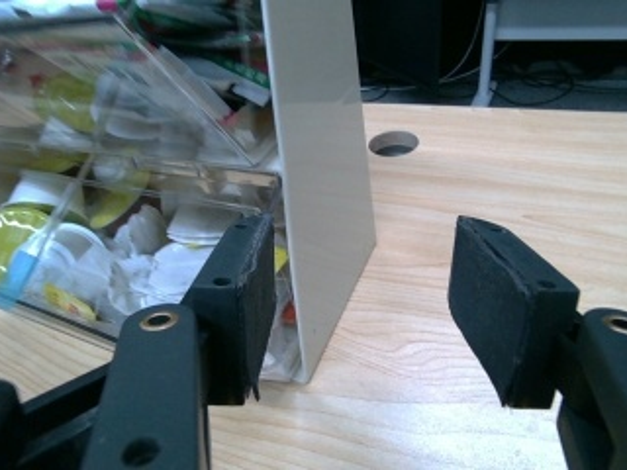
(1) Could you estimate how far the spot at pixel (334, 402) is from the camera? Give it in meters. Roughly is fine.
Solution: Depth: 0.24 m.
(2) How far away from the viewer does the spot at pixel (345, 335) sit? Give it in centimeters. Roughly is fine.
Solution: The spot at pixel (345, 335) sits about 27 cm away.
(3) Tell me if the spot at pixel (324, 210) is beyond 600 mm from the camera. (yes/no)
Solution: no
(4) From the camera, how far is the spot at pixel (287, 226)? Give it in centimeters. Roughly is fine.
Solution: I'd say 20 cm.
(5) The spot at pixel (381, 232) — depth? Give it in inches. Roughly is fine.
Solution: It's about 13 in away.
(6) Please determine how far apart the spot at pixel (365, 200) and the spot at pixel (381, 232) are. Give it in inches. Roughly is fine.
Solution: approx 2 in
